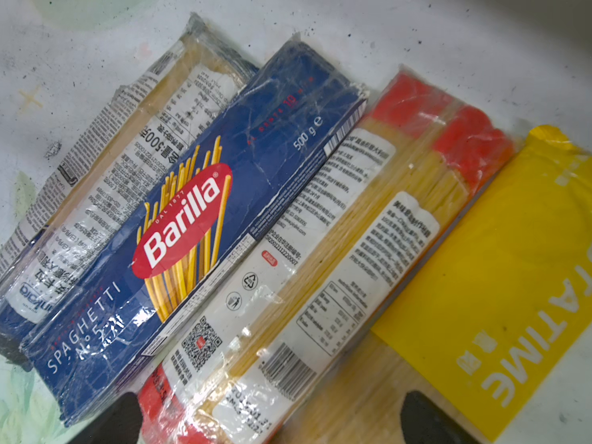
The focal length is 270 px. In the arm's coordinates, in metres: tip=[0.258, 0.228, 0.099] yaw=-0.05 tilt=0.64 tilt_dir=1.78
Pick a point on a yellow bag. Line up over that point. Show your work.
Yellow bag: pixel (518, 282)
Spot straight below the gripper: (287, 366)
Error right in the picture ≈ 0.120 m
Error up in the picture ≈ 0.042 m
Picture right, in the arm's axes = (cos(yaw), sin(yaw)) = (cos(-0.05), sin(-0.05)) = (0.999, -0.050)
Picture up, in the arm's axes = (-sin(yaw), cos(yaw)) = (0.050, 0.999)
Move = error right × picture right + error up × picture up = 0.120 × (0.999, -0.050) + 0.042 × (0.050, 0.999) = (0.122, 0.036) m
Target = tip + move = (0.258, 0.228) + (0.122, 0.036) = (0.380, 0.264) m
Length of the move = √(0.122² + 0.036²) = 0.127 m
Lined up to begin with (within 0.02 m)? 0.127 ≥ 0.02, so no
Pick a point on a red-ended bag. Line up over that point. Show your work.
Red-ended bag: pixel (343, 248)
Spot straight below the gripper: (287, 366)
Error right in the picture ≈ 0.032 m
Error up in the picture ≈ 0.061 m
Picture right, in the arm's axes = (cos(yaw), sin(yaw)) = (cos(-0.05), sin(-0.05)) = (0.999, -0.050)
Picture up, in the arm's axes = (-sin(yaw), cos(yaw)) = (0.050, 0.999)
Move = error right × picture right + error up × picture up = 0.032 × (0.999, -0.050) + 0.061 × (0.050, 0.999) = (0.035, 0.059) m
Target = tip + move = (0.258, 0.228) + (0.035, 0.059) = (0.293, 0.287) m
Length of the move = √(0.035² + 0.059²) = 0.069 m
Lined up to begin with (within 0.02 m)? 0.069 ≥ 0.02, so no
